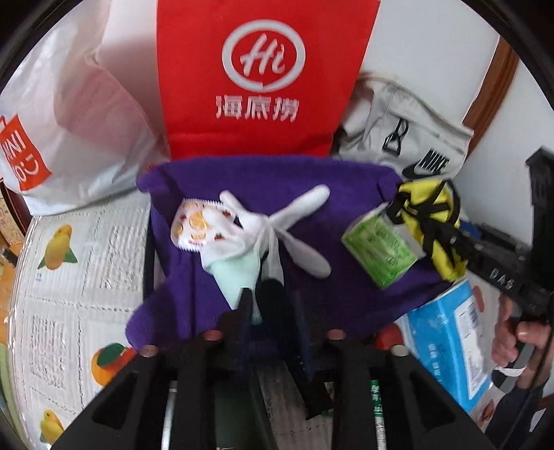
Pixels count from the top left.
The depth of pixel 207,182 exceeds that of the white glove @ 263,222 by 4.2 centimeters.
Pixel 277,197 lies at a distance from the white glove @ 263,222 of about 7.4 centimeters.
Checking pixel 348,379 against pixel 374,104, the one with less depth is pixel 348,379.
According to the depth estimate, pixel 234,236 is 17.6 centimeters from the camera.
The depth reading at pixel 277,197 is 25.3 centimeters.
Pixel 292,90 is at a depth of 19.3 centimeters.
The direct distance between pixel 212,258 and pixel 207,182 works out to 10.7 centimeters.
